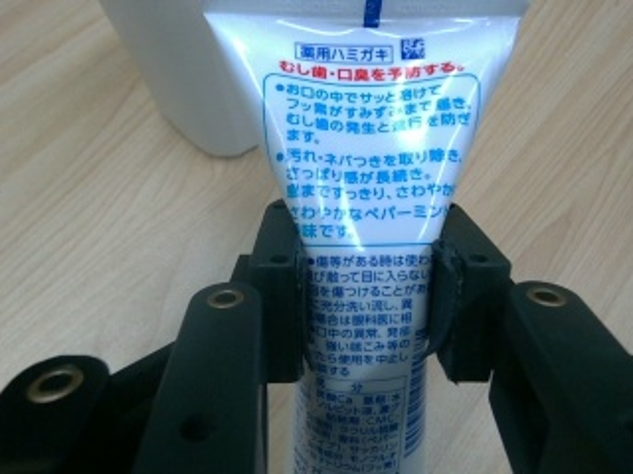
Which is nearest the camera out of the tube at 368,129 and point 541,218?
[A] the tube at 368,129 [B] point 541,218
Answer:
A
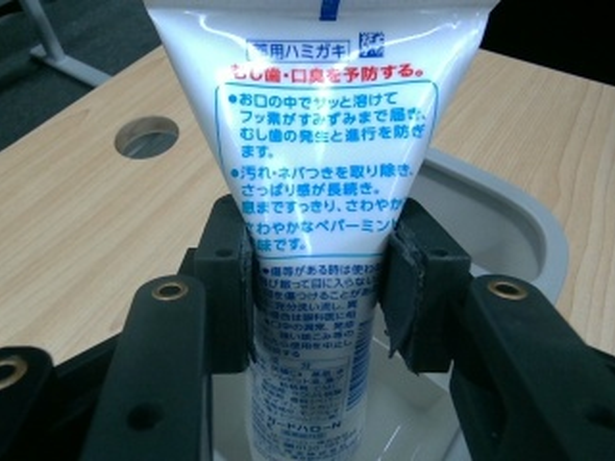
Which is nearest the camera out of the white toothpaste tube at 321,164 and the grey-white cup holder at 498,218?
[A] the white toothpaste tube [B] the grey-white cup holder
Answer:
A
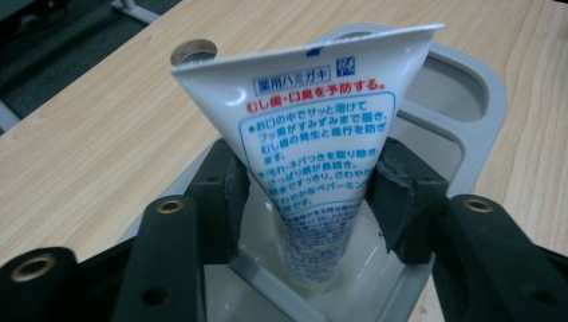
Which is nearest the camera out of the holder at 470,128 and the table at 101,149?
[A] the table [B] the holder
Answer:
B
